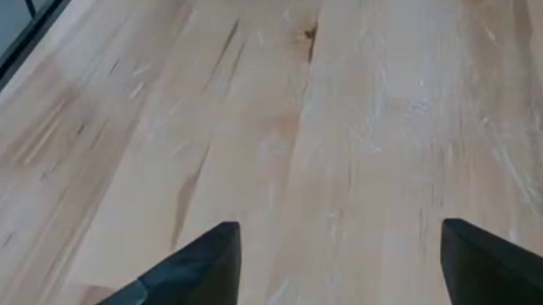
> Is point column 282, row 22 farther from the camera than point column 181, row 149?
Yes.
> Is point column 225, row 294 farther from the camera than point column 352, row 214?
No.
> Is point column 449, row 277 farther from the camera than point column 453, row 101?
No.
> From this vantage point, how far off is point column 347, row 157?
8.6in.
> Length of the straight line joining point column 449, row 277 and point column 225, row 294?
1.9in.
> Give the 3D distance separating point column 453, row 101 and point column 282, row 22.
4.8in.
